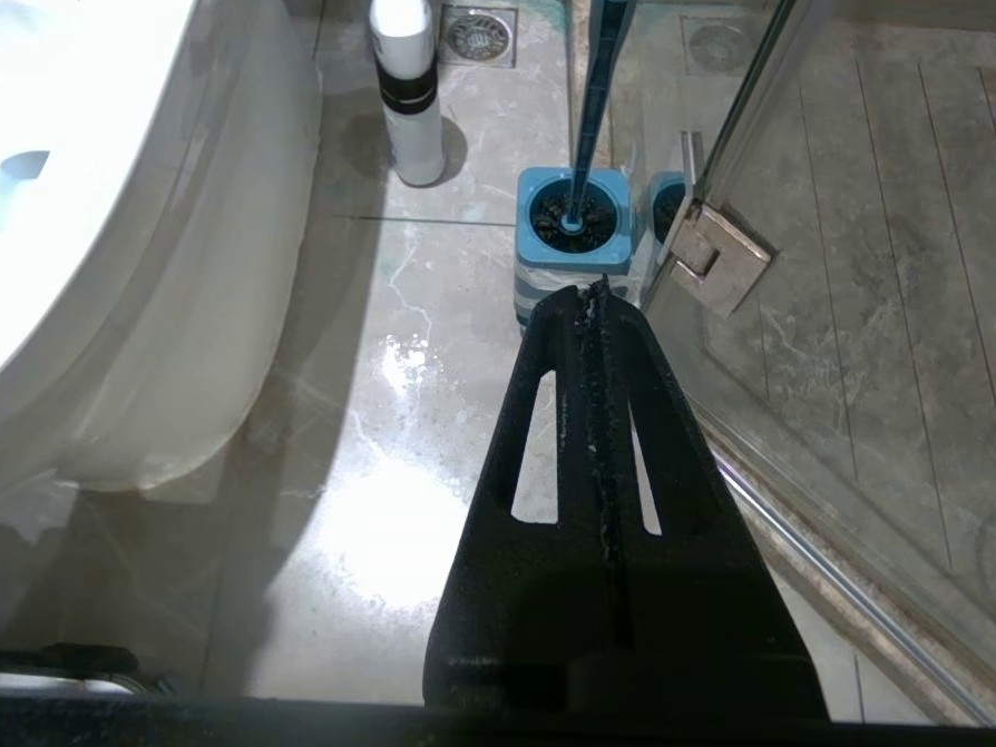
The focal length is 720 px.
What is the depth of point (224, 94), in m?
0.457
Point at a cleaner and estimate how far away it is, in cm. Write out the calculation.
Position in the image: (400, 16)
Edge pixels: (378, 69), (434, 63)
Apparent size = √((434 − 378)² + (69 − 63)²) = 56 px
True size ≈ 5.4 cm
Depth = focal length × true size ÷ apparent size = 720 × 5.4 ÷ 56 = 69.4 cm
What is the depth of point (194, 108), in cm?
41.7
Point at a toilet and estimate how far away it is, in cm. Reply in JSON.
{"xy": [8, 283], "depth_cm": 33.4}
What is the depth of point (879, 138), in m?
0.340
